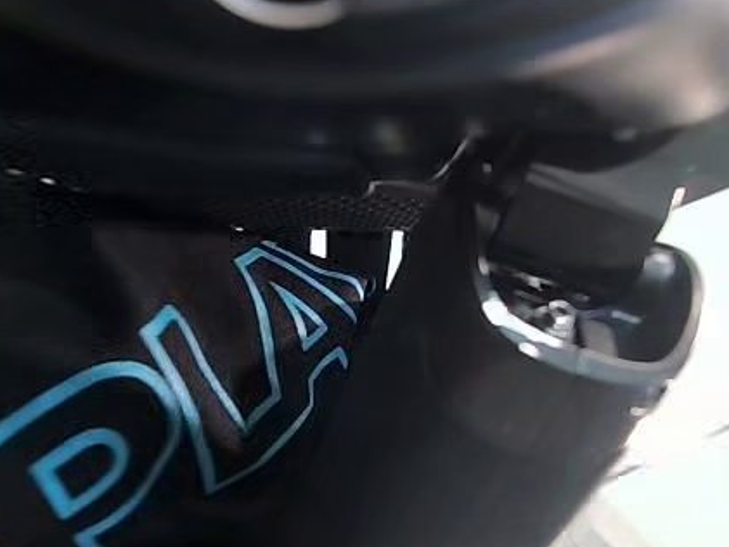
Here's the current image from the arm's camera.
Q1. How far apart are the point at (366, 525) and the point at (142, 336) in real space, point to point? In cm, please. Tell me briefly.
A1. It's about 4.2 cm.

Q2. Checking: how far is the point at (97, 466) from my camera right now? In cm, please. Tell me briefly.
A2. I'd estimate 6.7 cm.

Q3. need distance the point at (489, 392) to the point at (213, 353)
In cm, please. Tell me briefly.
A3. It's about 4.1 cm.

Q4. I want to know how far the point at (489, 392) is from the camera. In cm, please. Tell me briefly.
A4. Looks like 6.2 cm.

